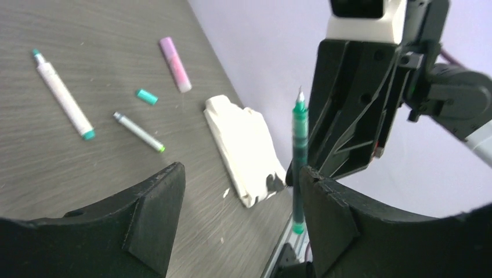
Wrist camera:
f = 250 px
<question>How far must you still advance to be level with the translucent pink marker pen? Measure in m. Roughly is fine. Leave out the unit.</question>
<answer>0.31</answer>
<question>the depth at the stubby teal plastic cap near (144, 95)? Measure in m. Roughly is fine. Leave out the unit.</question>
<answer>0.38</answer>
<question>Say whether the translucent pink marker pen is left of the gripper.</question>
<answer>yes</answer>
<question>From the wrist camera, does the stubby teal plastic cap near (144, 95) show up left or right of the gripper?</question>
<answer>left</answer>
